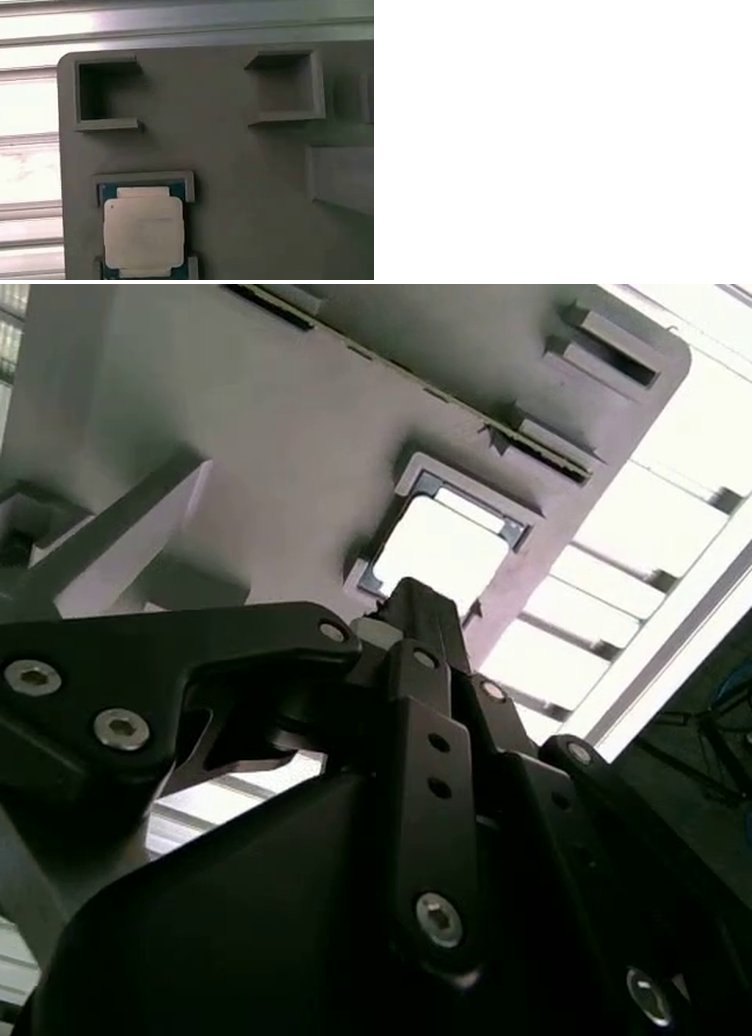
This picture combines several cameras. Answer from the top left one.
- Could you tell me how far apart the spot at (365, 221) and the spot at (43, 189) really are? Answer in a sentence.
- In the real scene, the spot at (365, 221) and the spot at (43, 189) are separated by 18.9 cm, point to point.
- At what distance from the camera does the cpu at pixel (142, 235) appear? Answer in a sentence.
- The camera sees the cpu at pixel (142, 235) at a depth of 24.7 cm.
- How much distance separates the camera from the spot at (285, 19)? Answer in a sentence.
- The depth of the spot at (285, 19) is 27.6 cm.
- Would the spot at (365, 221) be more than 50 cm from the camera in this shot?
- No.
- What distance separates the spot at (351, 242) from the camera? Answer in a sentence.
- From the viewpoint of this photo, the spot at (351, 242) is 27.0 cm away.
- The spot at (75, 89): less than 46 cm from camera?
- Yes.
